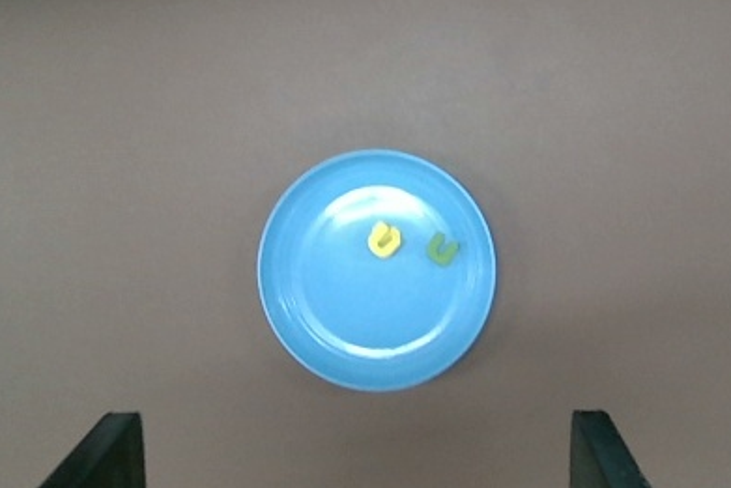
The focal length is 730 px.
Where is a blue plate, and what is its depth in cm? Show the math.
Position in the image: (344, 330)
Edges: (376, 150), (376, 391)
Size in the image = 391 - 150 = 241 px
Actual size: about 19.9 cm
Distance = focal length * actual size / size in the image = 730 * 19.9 / 241 = 60.3 cm
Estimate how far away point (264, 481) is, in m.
0.615
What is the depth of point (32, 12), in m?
0.650
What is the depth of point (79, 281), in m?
0.633
